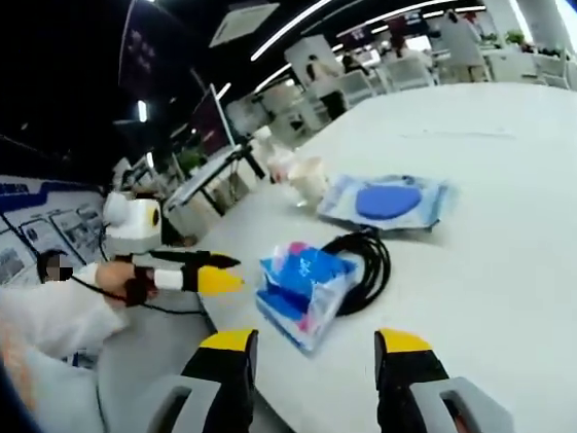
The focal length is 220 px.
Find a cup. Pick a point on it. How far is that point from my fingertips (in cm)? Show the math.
Where the fingertips would meet: pixel (329, 316), depth ≈ 12.8 cm
Cup: pixel (308, 179), depth ≈ 35.6 cm
Forward = object depth − fingertip depth = 35.6 − 12.8 = 22.8 cm
Right of the fingertips ≈ -1.7 cm
Down from the fingertips ≈ -13.6 cm
Distance = √(forward² + right² + down²) = √(22.8² + (-1.7)² + (-13.6)²) = 26.6 cm
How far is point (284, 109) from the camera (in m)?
4.347
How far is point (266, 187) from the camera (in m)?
0.650
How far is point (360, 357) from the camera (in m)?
0.176
